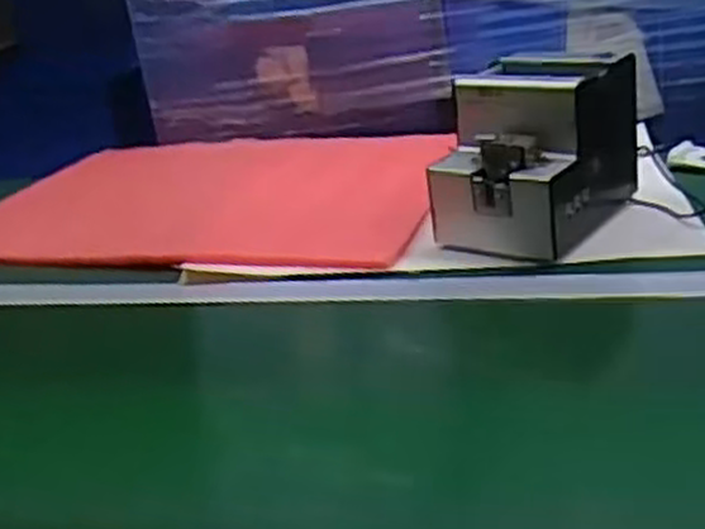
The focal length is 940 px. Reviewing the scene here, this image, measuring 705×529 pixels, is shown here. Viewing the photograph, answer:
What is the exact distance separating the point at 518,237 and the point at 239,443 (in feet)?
2.714

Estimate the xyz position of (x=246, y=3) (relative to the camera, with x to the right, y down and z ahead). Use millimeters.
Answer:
(-135, -332, 1198)

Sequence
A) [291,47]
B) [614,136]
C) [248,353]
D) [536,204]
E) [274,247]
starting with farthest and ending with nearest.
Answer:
[248,353] → [291,47] → [274,247] → [614,136] → [536,204]

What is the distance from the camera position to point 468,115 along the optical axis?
0.866 m

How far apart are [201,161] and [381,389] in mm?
435

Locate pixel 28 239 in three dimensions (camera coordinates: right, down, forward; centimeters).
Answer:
(-36.2, -2.8, 106.0)

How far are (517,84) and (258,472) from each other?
89.4 centimetres

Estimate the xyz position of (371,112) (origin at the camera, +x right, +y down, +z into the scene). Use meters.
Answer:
(0.025, -0.201, 1.240)

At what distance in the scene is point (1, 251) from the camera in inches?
40.73

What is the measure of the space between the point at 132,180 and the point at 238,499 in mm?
630

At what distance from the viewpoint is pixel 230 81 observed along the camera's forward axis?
124.2 cm

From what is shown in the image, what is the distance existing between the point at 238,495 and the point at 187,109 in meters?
0.642

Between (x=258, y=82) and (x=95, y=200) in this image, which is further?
(x=258, y=82)

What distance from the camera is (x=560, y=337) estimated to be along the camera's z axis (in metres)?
1.255

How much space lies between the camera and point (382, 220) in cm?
109.9

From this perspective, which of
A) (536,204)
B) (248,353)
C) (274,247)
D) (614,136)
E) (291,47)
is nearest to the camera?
(536,204)

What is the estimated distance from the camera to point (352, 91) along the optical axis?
4.050 feet

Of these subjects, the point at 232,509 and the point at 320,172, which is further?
the point at 232,509

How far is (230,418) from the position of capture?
58.75 inches

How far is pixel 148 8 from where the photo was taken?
4.031 feet

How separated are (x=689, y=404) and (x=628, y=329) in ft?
0.394

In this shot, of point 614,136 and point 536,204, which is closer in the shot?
point 536,204

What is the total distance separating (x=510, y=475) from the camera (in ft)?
4.301
